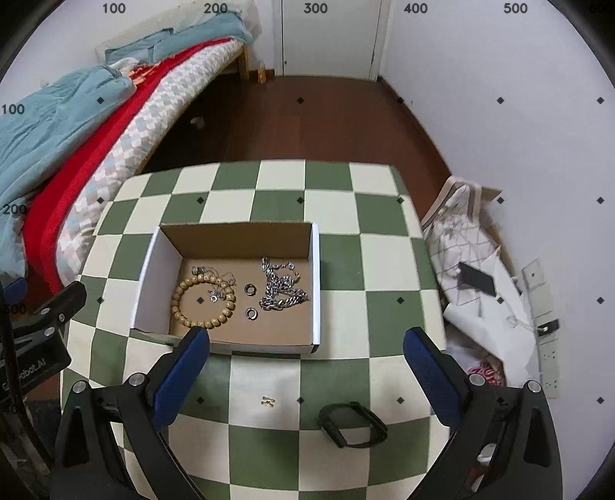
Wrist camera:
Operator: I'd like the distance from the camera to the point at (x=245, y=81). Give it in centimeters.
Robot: 160.1 centimeters.
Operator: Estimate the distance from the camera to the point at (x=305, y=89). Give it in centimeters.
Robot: 148.6 centimeters.
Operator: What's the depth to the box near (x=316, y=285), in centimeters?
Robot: 20.3 centimeters.
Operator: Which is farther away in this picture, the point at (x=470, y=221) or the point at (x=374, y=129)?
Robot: The point at (x=374, y=129).
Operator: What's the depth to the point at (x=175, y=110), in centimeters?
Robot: 58.4 centimeters.
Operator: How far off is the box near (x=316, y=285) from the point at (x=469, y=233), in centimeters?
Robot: 68.6 centimeters.
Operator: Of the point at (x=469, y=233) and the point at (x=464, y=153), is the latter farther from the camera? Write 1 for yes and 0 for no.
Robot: 1
